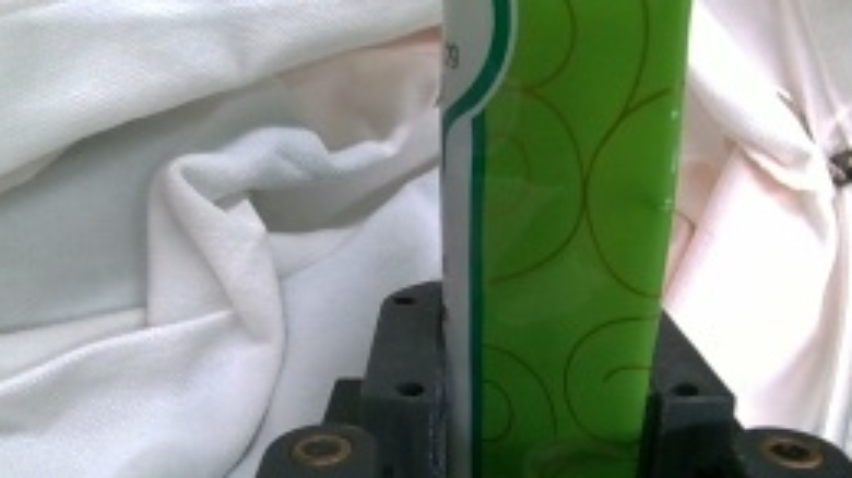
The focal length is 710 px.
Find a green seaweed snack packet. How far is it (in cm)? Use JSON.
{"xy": [561, 24], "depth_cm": 6.2}
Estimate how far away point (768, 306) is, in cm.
19.1
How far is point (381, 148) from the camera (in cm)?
18.8
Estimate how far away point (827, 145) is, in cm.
19.5
